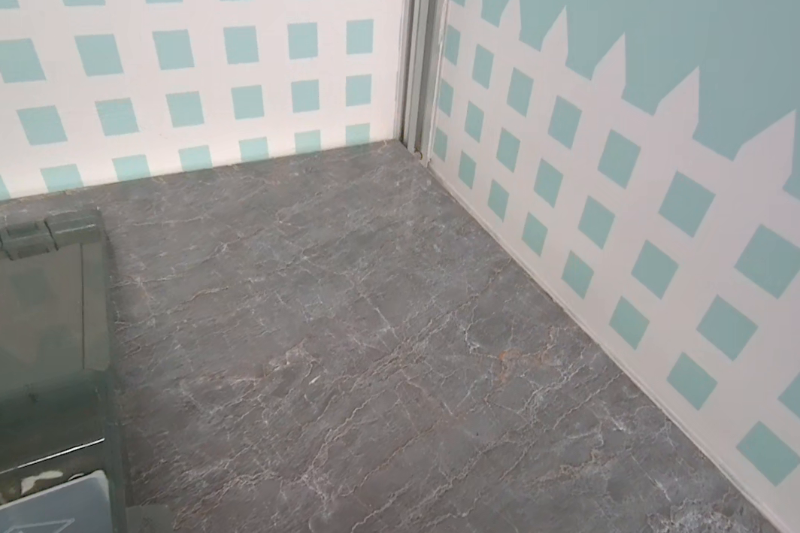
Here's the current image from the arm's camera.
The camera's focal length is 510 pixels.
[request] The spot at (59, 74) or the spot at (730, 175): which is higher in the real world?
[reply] The spot at (730, 175) is higher.
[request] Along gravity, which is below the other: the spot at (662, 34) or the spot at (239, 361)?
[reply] It's the spot at (239, 361).
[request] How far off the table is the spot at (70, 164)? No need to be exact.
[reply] It's 0 cm up.
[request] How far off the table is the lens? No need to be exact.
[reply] The camera is at 24 cm.
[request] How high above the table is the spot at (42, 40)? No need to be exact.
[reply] It's 10 cm up.
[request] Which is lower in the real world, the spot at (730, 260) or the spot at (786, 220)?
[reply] The spot at (730, 260) is lower.
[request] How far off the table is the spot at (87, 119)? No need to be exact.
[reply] It's 4 cm up.
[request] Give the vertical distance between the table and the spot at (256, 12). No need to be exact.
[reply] Its height is 11 cm.
